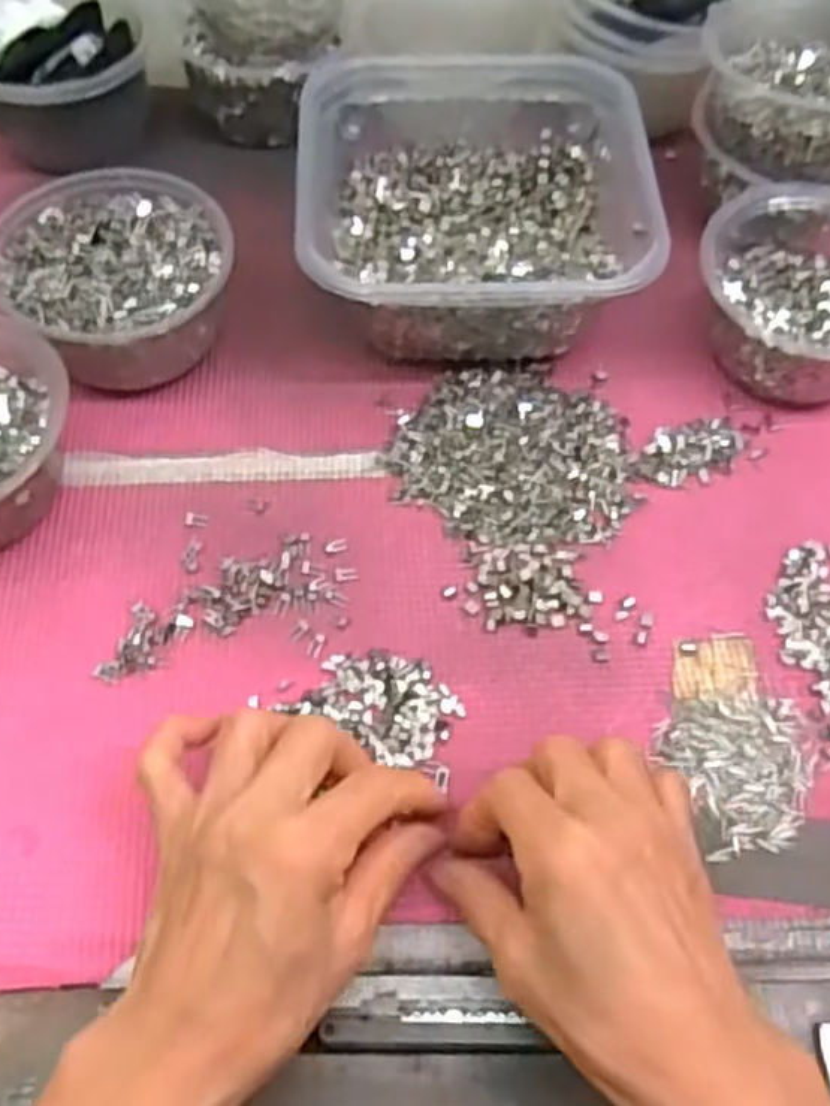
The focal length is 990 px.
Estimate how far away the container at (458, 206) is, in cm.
51.7
